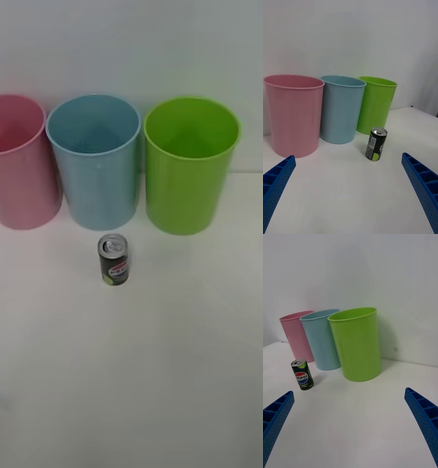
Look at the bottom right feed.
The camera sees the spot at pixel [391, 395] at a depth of 43.4 centimeters.
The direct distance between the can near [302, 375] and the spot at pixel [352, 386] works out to 17.5 centimeters.
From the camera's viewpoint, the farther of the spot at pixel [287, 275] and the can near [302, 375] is the spot at pixel [287, 275].
